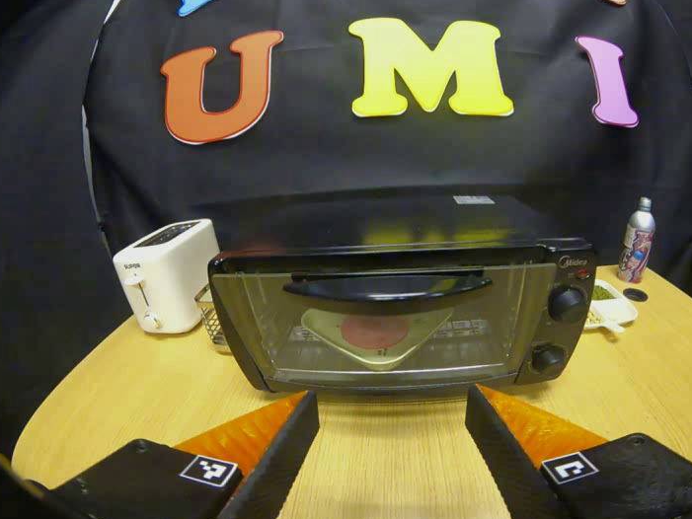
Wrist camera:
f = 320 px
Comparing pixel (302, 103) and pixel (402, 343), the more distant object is pixel (302, 103).
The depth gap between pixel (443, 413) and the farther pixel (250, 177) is 36.4 cm.
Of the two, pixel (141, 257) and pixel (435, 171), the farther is pixel (435, 171).
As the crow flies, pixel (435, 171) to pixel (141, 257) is 55.4 cm.
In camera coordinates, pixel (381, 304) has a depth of 21.0 cm.
